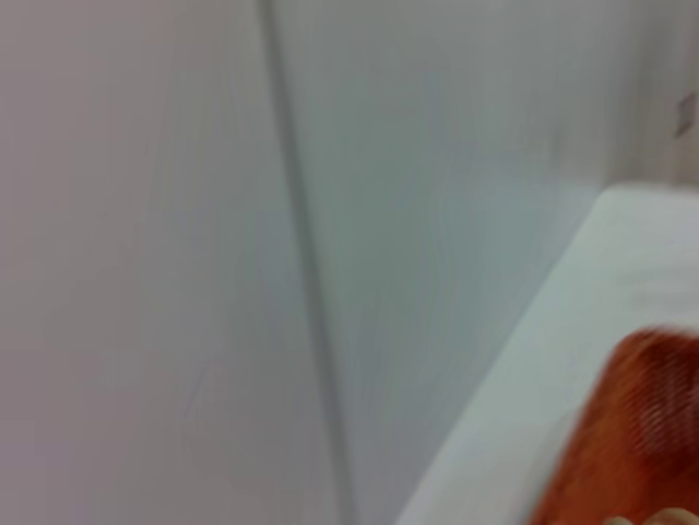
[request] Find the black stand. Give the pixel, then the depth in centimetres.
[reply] Not in view
[request] Where in the image do you see the orange basket, and how far from the camera (in centimetres)?
[reply] x=643, y=436, 45 cm
